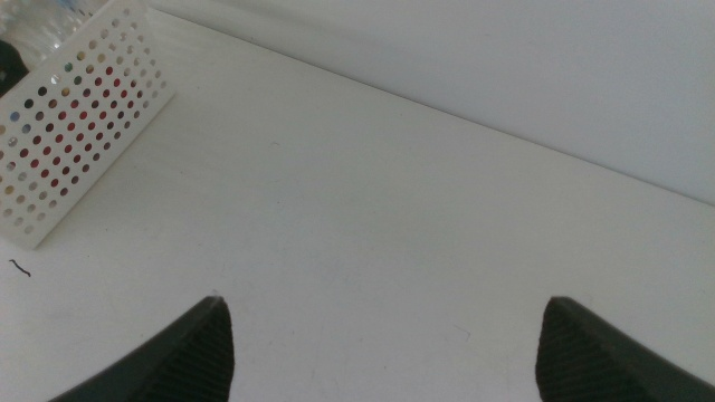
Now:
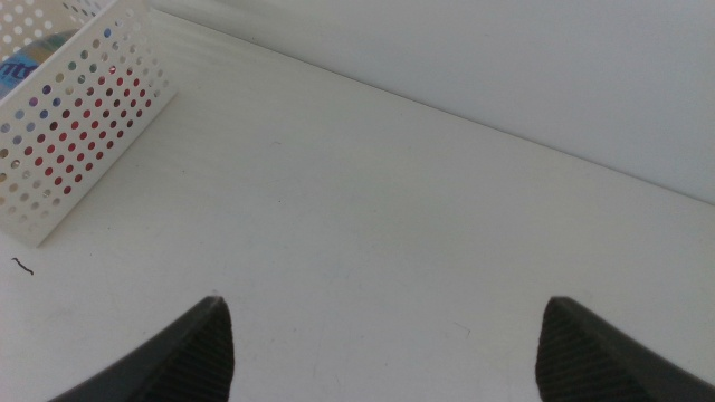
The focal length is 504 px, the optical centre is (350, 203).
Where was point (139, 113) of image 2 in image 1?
[136, 114]
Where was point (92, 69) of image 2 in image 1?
[88, 70]
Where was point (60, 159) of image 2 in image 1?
[57, 160]
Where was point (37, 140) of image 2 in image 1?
[33, 141]
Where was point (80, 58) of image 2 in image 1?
[77, 59]
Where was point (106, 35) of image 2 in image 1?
[103, 35]
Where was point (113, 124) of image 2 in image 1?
[110, 125]
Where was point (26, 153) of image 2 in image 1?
[22, 155]
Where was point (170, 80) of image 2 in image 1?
[168, 81]
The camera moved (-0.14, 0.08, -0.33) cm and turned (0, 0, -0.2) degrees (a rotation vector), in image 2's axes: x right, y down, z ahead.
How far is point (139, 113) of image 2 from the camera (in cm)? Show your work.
Match in image 1: (136, 114)
Lens distortion: small
Without the rotation = (136, 114) rotated by (0, 0, 0.2) degrees = (136, 113)
Parallax in x = 136 - 139 = -3 px, too small to triangulate
Depth: about 54.1 cm
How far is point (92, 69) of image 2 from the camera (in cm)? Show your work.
Match in image 1: (88, 70)
Lens distortion: small
Without the rotation = (88, 70) rotated by (0, 0, 0.2) degrees = (88, 69)
Parallax in x = 88 - 92 = -4 px, too small to triangulate
Depth: about 46.2 cm
